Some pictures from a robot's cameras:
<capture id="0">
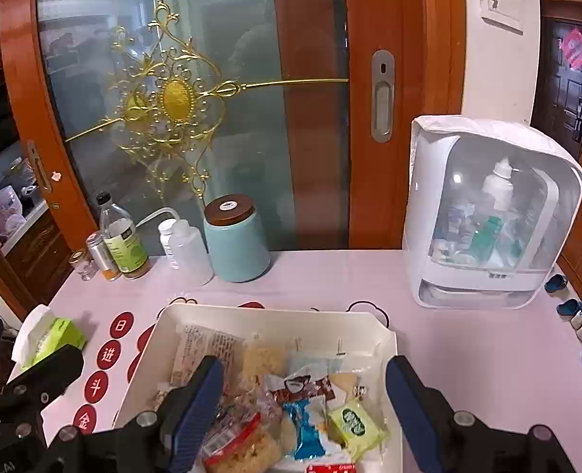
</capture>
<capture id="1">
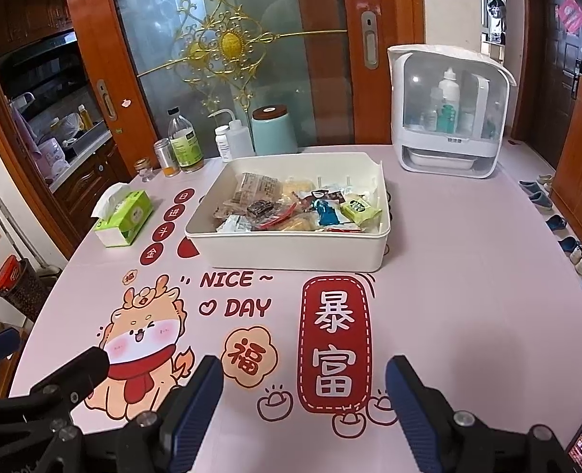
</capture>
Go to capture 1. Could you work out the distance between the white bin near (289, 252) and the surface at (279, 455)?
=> 0.278 m
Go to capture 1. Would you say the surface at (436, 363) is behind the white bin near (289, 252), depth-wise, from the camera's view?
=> No
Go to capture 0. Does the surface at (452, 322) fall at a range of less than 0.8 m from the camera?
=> Yes
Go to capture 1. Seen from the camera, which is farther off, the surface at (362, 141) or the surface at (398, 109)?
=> The surface at (362, 141)
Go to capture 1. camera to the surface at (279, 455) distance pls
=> 0.262 m
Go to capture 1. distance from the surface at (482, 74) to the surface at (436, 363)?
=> 0.573 m
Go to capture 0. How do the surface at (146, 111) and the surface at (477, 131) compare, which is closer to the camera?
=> The surface at (477, 131)
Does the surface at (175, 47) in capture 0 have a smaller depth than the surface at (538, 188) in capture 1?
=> Yes
